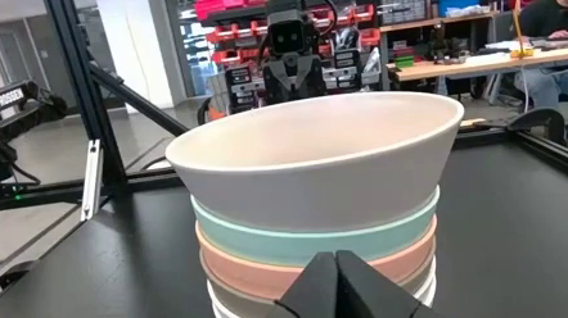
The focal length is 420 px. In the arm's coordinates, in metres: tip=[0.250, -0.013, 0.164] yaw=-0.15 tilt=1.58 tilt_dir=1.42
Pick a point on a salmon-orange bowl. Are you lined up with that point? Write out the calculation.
Salmon-orange bowl: pixel (262, 280)
Where the gripper would land, going straight down: below the picture
Offset right in the picture ≈ -0.034 m
Offset up in the picture ≈ 0.090 m
Picture right, in the arm's axes = (cos(yaw), sin(yaw)) = (cos(-0.15), sin(-0.15)) = (0.989, -0.149)
Picture up, in the arm's axes = (-sin(yaw), cos(yaw)) = (0.149, 0.989)
Move = offset right * picture right + offset up * picture up = -0.034 * (0.989, -0.149) + 0.090 * (0.149, 0.989) = (-0.020, 0.094) m
New position = tip + move = (0.250, -0.013) + (-0.020, 0.094) = (0.230, 0.081) m
Distance to move = sqrt((-0.020)^2 + 0.094^2) = 0.096 m
Lined up (within 0.02 m)? 0.096 >= 0.02, so no
